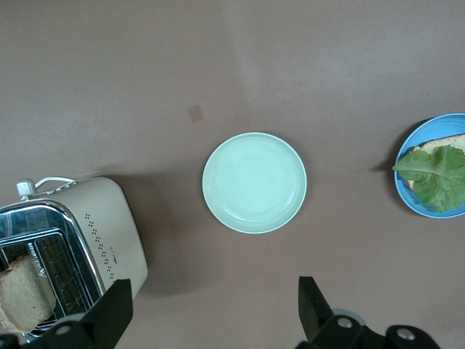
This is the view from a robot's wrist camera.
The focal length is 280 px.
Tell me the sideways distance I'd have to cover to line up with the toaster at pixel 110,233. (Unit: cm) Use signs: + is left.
20.2
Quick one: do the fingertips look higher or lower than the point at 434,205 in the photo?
Lower
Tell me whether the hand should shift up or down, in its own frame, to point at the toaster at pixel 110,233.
down
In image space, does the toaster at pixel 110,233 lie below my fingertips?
Nope
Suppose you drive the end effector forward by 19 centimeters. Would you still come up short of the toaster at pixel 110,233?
Yep
